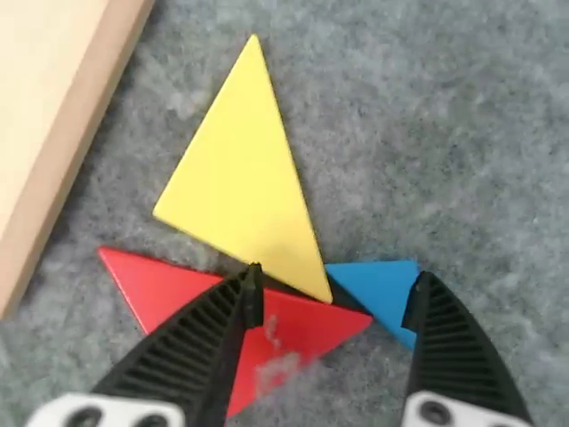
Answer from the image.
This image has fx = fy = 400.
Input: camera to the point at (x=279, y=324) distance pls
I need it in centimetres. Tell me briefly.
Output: It's about 13.6 cm away.
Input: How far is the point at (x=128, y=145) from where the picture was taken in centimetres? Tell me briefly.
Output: I'd say 13.8 cm.
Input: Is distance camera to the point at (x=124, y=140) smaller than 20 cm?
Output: Yes
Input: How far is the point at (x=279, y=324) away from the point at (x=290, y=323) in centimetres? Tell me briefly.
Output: Straight line: 0.4 cm.
